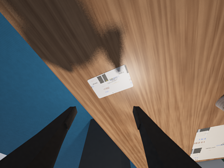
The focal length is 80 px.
The camera is separated from the card at pixel (111, 82) by 17.1 cm.
Between the spot at (93, 19) and the spot at (104, 118), the one that comes first in depth is the spot at (93, 19).
The actual distance between the card at pixel (111, 82) and the spot at (63, 98) is close to 145.4 cm.
Of the spot at (95, 130) and the spot at (123, 113), the one sitting further away is the spot at (95, 130).
The depth of the spot at (89, 19) is 11.9 cm.
Straight-line distance, the spot at (104, 118) to the spot at (93, 19): 22.5 cm.
Between the spot at (63, 98) and the spot at (209, 140), the lens is nearest to the spot at (209, 140).
